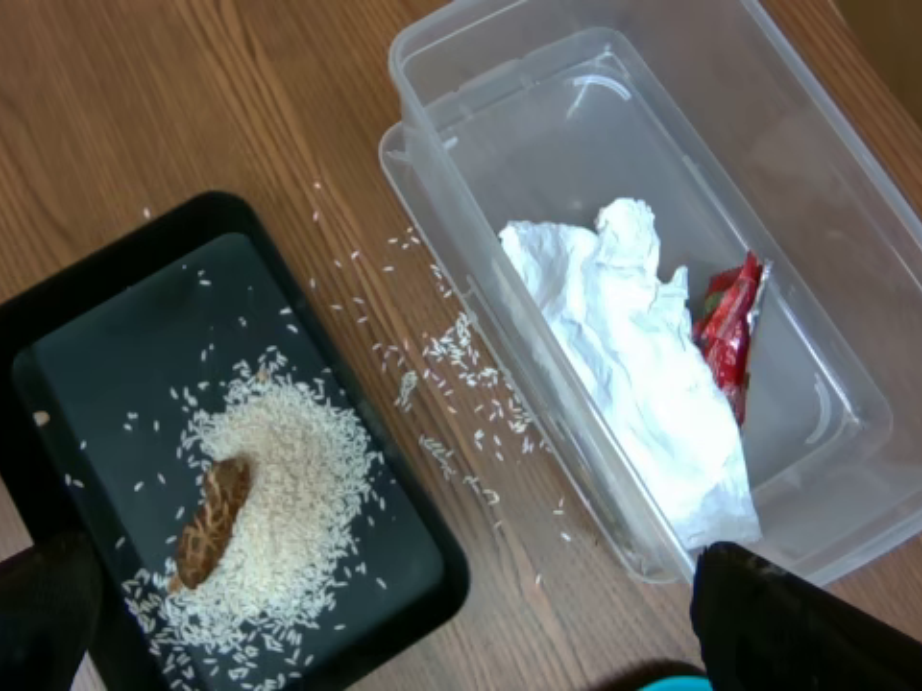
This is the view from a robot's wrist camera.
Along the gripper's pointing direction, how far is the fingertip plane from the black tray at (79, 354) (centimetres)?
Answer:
about 27 cm
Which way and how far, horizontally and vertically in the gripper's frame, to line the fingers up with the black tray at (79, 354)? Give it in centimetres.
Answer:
19 cm left / 10 cm down
